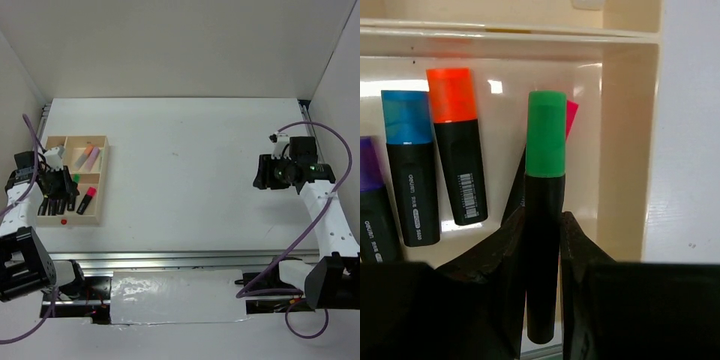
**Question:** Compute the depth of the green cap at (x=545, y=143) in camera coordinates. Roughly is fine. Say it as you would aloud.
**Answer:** one hundred ten millimetres

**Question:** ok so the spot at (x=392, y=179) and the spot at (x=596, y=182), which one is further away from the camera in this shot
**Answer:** the spot at (x=596, y=182)

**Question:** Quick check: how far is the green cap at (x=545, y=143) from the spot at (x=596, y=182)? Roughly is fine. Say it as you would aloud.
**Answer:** one hundred thirty-nine millimetres

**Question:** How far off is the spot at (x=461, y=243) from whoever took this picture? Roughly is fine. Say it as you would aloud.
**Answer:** two hundred twenty-eight millimetres

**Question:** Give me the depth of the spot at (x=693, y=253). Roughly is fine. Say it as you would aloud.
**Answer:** two hundred eighty-nine millimetres

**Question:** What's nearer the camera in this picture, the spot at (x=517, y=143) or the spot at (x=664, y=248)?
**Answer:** the spot at (x=517, y=143)

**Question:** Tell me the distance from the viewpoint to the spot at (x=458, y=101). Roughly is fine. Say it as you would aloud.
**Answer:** one hundred eighty-five millimetres

